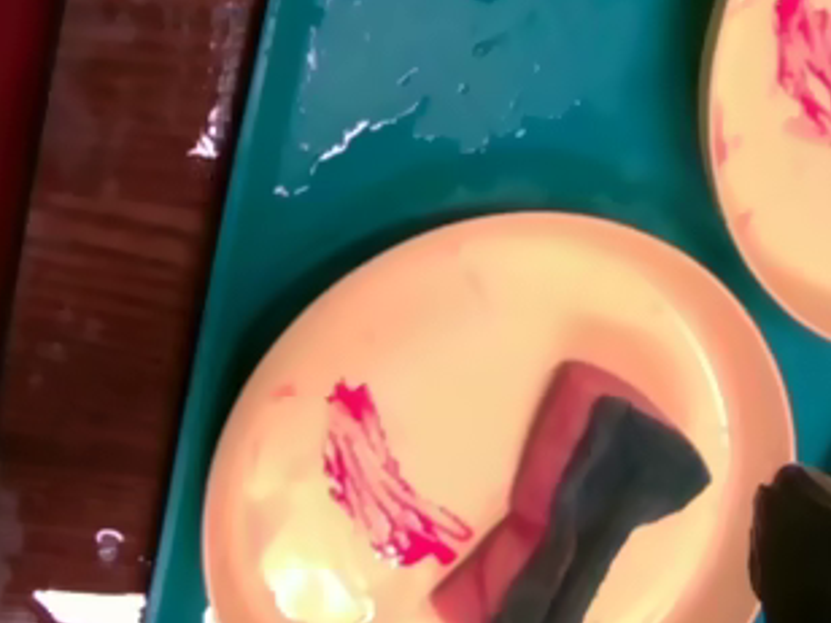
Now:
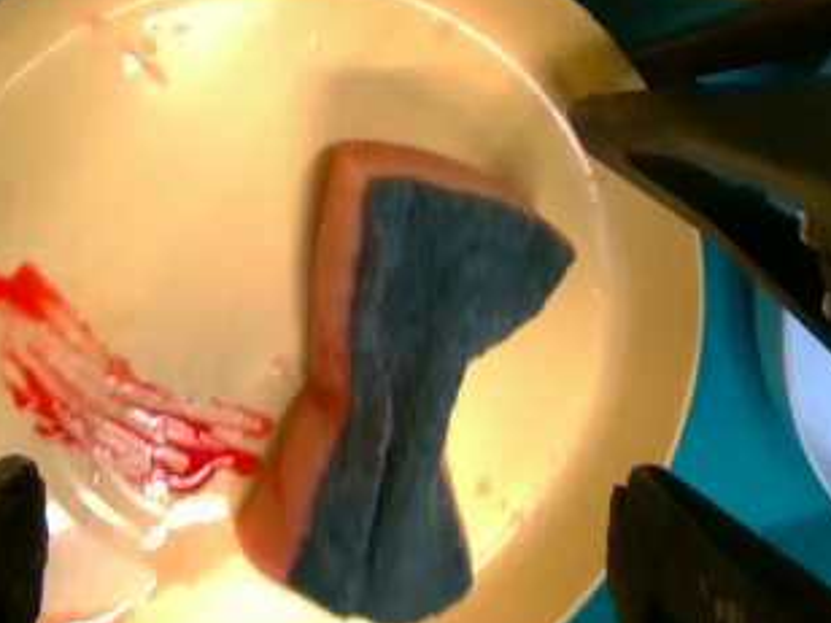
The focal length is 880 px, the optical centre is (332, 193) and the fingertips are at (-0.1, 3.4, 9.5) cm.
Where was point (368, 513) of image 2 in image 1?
[540, 613]
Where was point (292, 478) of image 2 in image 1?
[491, 574]
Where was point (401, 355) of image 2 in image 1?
[593, 511]
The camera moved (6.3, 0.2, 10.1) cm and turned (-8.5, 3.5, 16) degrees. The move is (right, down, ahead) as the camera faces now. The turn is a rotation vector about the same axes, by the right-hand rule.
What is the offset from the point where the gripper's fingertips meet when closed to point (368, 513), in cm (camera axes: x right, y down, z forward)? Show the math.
In image 1: (540, 613)
Lens distortion: small
With the camera's turn undone = (540, 613) rotated by (8.5, -3.5, -16) degrees = (558, 399)
Parallax in x = 558 − 368 = 190 px
Pixels from centre = 558 − 332 = 226 px
Depth = (focal length × move right − pixels from centre × move ahead) ÷ parallax = (880 × 6.3 − 226 × 10.1) ÷ 190 = (5544 − 2282.6) ÷ 190 = 3261.4 ÷ 190 = 17.2 cm
Right of the camera = (x − centre x) × depth ÷ focal length = (368 − 332) × 17.2 ÷ 880 = 0.7 cm
Down from the camera = (y − centre y) × depth ÷ focal length = (513 − 193) × 17.2 ÷ 880 = 6.3 cm
Offset = (right, down, depth) − fingertips = (0.7, 6.3, 17.2) − (-0.1, 3.4, 9.5) = (0.8, 2.9, 7.7) cm
Is that point where the fingertips would close? no
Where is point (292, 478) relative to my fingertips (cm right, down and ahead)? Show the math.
In image 1: (491, 574)
Lens distortion: small
With the camera's turn undone = (491, 574) rotated by (8.5, -3.5, -16) degrees = (506, 379)
Parallax in x = 506 − 292 = 214 px
Pixels from centre = 506 − 332 = 174 px
Depth = (focal length × move right − pixels from centre × move ahead) ÷ parallax = (880 × 6.3 − 174 × 10.1) ÷ 214 = (5544 − 1757.4) ÷ 214 = 3786.6 ÷ 214 = 17.7 cm
Right of the camera = (x − centre x) × depth ÷ focal length = (292 − 332) × 17.7 ÷ 880 = -0.8 cm
Down from the camera = (y − centre y) × depth ÷ focal length = (478 − 193) × 17.7 ÷ 880 = 5.7 cm
Offset = (right, down, depth) − fingertips = (-0.8, 5.7, 17.7) − (-0.1, 3.4, 9.5) = (-0.7, 2.3, 8.2) cm
Is that point where the fingertips would close? no
